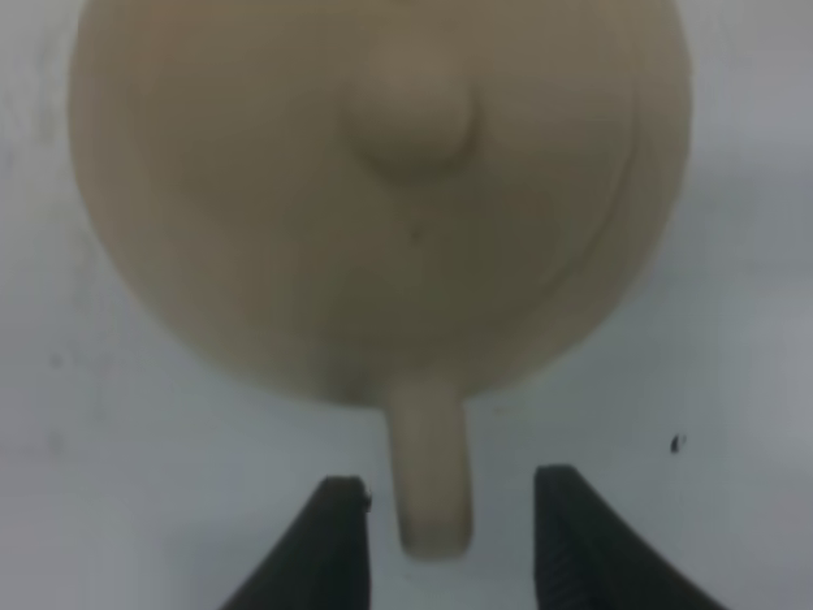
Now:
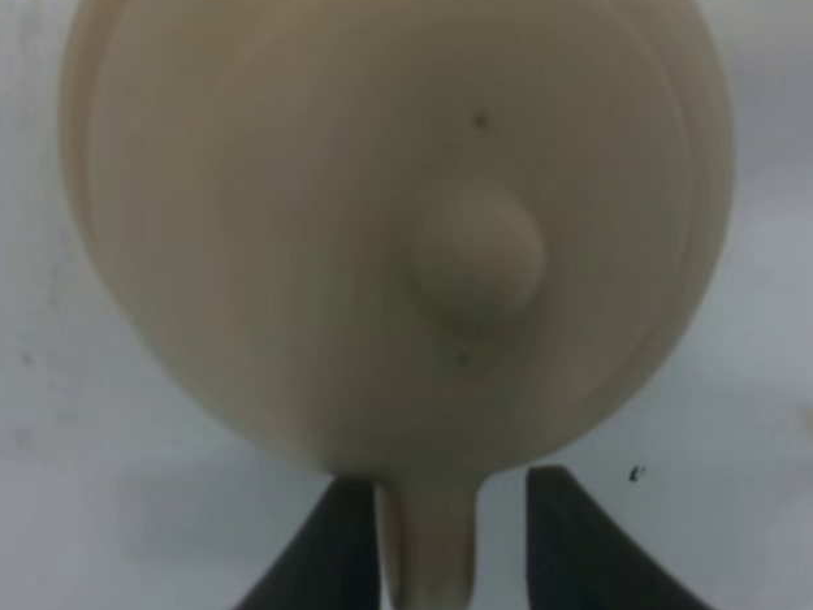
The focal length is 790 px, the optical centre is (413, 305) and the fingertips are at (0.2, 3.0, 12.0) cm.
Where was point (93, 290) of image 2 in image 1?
[110, 287]
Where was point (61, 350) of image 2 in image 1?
[87, 350]
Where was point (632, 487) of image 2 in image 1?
[673, 458]
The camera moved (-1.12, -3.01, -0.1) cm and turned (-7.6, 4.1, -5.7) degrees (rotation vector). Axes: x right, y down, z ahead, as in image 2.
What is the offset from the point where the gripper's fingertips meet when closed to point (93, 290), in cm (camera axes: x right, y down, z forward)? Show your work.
Same point in image 1: (110, 287)
Lens distortion: small
Without the rotation = (110, 287) rotated by (7.6, -4.1, 5.7) degrees = (47, 145)
Shift in y = 145 − 290 = -145 px
Pixels from centre = 145 − 305 = -160 px
Depth = (focal length × move down − pixels from centre × move ahead) ÷ shift = (790 × (-3.01) − (-160) × (-0.1)) ÷ (-145) = (-2377.9 − 16) ÷ (-145) = -2393.9 ÷ (-145) = 16.5 cm
Right of the camera = (x − centre x) × depth ÷ focal length = (93 − 413) × 16.5 ÷ 790 = -6.7 cm
Down from the camera = (y − centre y) × depth ÷ focal length = (290 − 305) × 16.5 ÷ 790 = -0.3 cm
From the fingertips = (right, down, depth) − fingertips = (-6.7, -0.3, 16.5) − (0.2, 3.0, 12.0) = (-6.9, -3.3, 4.5) cm
If I closed now, would that point be between the fingertips? no
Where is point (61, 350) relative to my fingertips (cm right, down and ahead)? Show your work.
Same point in image 1: (87, 350)
Lens distortion: small
Without the rotation = (87, 350) rotated by (7.6, -4.1, 5.7) degrees = (20, 208)
Shift in y = 208 − 350 = -142 px
Pixels from centre = 208 − 305 = -97 px
Depth = (focal length × move down − pixels from centre × move ahead) ÷ shift = (790 × (-3.01) − (-97) × (-0.1)) ÷ (-142) = (-2377.9 − 9.7) ÷ (-142) = -2387.6 ÷ (-142) = 16.8 cm
Right of the camera = (x − centre x) × depth ÷ focal length = (61 − 413) × 16.8 ÷ 790 = -7.5 cm
Down from the camera = (y − centre y) × depth ÷ focal length = (350 − 305) × 16.8 ÷ 790 = 1.0 cm
From the fingertips = (right, down, depth) − fingertips = (-7.5, 1.0, 16.8) − (0.2, 3.0, 12.0) = (-7.7, -2.0, 4.8) cm
If I closed now, would that point be between the fingertips? no
